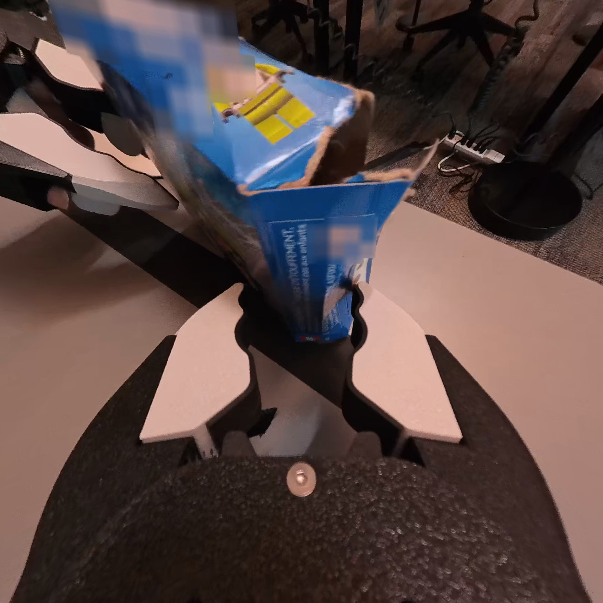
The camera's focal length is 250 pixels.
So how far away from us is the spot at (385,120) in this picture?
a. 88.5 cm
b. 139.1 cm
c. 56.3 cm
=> b. 139.1 cm
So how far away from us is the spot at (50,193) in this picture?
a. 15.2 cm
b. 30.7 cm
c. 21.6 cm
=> a. 15.2 cm
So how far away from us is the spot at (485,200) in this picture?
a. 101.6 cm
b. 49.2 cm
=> a. 101.6 cm
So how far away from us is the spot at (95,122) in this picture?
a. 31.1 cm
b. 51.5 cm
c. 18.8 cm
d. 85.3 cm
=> c. 18.8 cm
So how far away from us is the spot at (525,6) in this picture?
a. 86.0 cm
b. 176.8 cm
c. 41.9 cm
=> b. 176.8 cm
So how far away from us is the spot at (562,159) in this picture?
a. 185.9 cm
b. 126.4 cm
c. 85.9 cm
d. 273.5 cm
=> c. 85.9 cm
